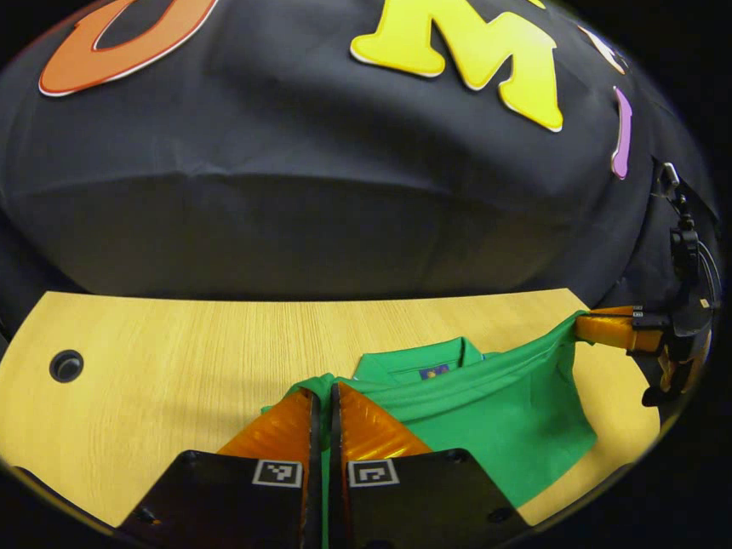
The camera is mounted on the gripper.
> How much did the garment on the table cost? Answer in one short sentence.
I can't tell from the photo what the garment cost.
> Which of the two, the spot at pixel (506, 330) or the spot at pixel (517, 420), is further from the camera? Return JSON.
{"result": "spot at pixel (506, 330)"}
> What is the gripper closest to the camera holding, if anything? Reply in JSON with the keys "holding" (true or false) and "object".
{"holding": true, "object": "green cloth garment"}
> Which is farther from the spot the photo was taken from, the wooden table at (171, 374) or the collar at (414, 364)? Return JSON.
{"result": "collar"}
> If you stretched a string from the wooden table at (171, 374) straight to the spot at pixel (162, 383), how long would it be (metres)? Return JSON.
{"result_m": 0.015}
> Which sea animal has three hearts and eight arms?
An octopus
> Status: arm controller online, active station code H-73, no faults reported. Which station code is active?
H-73
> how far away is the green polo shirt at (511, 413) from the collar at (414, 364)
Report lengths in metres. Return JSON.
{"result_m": 0.133}
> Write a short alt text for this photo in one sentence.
Two robot grippers stretch a green garment over a light wooden table, with a black backdrop and colorful letters behind.
